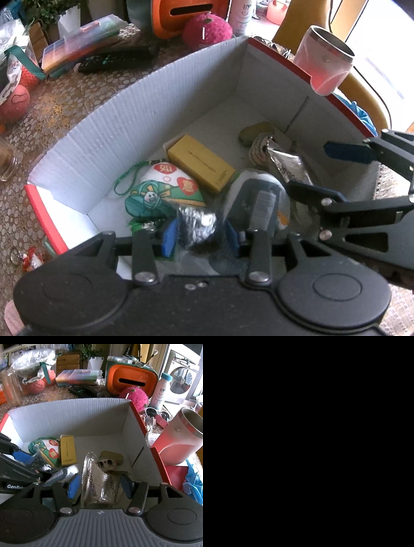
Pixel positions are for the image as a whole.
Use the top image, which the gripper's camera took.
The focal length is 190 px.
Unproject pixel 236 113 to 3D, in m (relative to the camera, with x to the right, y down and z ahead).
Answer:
(0.048, -0.090, 0.267)

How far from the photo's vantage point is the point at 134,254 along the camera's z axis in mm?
73

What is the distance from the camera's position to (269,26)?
4.989 feet

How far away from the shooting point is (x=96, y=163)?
0.161 m

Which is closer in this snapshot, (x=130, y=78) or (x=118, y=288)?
(x=118, y=288)

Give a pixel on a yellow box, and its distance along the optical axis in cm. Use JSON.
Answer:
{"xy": [200, 162], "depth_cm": 19.9}

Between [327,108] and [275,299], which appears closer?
[275,299]

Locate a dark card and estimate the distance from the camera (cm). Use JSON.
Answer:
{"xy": [258, 201], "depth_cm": 14.6}

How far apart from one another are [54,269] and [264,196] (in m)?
0.144

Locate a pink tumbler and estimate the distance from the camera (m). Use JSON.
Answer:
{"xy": [326, 59], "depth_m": 0.188}

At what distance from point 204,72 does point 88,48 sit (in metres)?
0.305

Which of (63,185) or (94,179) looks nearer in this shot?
(63,185)

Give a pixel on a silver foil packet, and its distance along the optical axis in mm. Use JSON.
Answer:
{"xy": [287, 165], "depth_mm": 173}

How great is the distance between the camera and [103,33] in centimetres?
28.3

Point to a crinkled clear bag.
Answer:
[196,225]

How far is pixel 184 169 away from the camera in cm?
20.1

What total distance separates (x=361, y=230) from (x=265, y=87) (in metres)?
0.216

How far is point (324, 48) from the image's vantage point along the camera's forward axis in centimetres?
18.3

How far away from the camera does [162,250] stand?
0.313 feet

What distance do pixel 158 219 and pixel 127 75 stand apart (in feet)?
0.873

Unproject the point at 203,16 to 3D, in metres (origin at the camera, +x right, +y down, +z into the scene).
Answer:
(0.000, -0.293, 0.263)

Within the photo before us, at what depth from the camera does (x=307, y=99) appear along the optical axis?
0.192 metres
